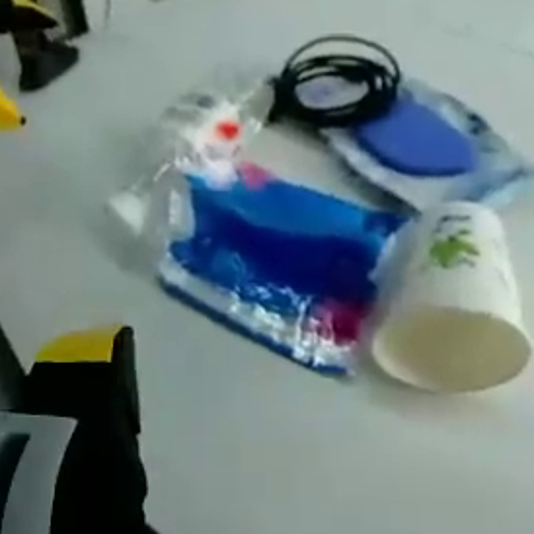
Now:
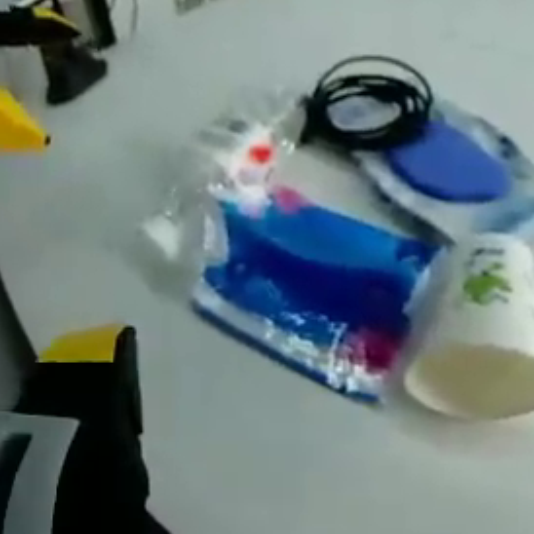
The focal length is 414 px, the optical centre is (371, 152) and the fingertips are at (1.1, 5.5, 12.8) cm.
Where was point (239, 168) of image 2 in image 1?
[206, 143]
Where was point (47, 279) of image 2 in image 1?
[17, 259]
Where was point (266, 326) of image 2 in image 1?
[231, 300]
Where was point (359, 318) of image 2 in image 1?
[325, 289]
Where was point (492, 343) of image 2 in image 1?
[458, 306]
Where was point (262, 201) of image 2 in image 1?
[228, 177]
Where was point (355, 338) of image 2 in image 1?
[322, 309]
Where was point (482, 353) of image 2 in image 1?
[449, 318]
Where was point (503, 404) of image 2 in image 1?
[474, 373]
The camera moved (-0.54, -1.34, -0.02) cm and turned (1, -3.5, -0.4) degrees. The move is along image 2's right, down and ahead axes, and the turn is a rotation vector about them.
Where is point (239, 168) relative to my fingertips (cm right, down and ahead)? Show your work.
In image 1: (206, 143)
Lens distortion: too large to triangulate
Depth ≈ 26.6 cm
Right of the camera ≈ -8.7 cm
Down from the camera ≈ 1.1 cm
Offset = (right, down, depth) - fingertips = (-8.7, 1.1, 26.6) - (1.1, 5.5, 12.8) = (-9.8, -4.4, 13.8) cm
Between the fingers? no
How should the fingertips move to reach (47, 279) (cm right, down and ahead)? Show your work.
In image 1: (17, 259)
Lens distortion: too large to triangulate
Depth ≈ 22.4 cm
Right of the camera ≈ -23.8 cm
Down from the camera ≈ 9.4 cm
Offset = (right, down, depth) - fingertips = (-23.8, 9.4, 22.4) - (1.1, 5.5, 12.8) = (-24.9, 3.9, 9.6) cm
Between the fingers? no
